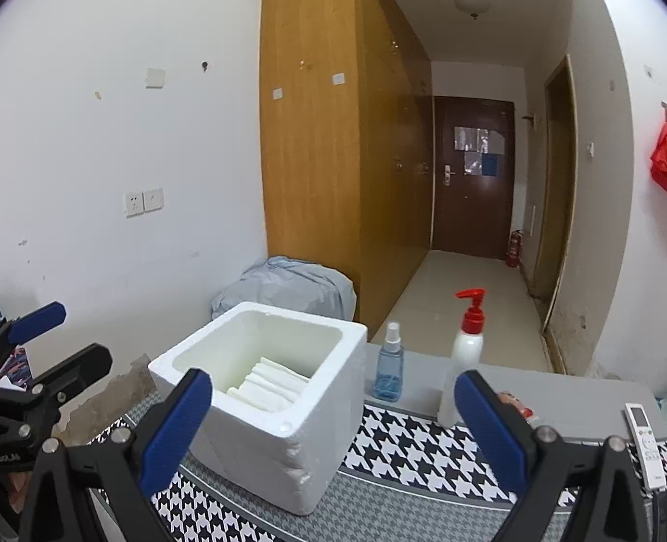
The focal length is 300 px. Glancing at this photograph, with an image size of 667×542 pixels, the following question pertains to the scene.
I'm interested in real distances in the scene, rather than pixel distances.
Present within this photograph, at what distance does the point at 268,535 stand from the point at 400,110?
2.161 meters

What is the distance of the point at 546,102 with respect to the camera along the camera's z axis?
1.701m

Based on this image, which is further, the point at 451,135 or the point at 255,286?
the point at 451,135

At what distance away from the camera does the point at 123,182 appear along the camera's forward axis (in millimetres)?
833

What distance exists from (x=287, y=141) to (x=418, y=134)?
1.523m

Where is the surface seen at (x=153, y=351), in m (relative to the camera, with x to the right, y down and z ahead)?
(-0.753, 0.325, 1.032)

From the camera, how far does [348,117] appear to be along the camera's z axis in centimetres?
121.7

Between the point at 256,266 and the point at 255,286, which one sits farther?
the point at 256,266

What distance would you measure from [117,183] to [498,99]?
144.59 inches

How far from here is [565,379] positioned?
1.232ft

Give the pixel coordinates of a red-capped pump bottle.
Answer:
[465, 359]

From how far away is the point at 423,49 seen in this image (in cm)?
242.1

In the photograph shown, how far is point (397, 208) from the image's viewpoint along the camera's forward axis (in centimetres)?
194.1

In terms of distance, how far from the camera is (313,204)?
1.449 metres

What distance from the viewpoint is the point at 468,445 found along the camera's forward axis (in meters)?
0.303

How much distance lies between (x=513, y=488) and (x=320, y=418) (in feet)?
0.595

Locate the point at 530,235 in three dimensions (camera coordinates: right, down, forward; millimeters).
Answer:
(2027, -397, 2547)

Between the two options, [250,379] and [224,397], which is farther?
[250,379]
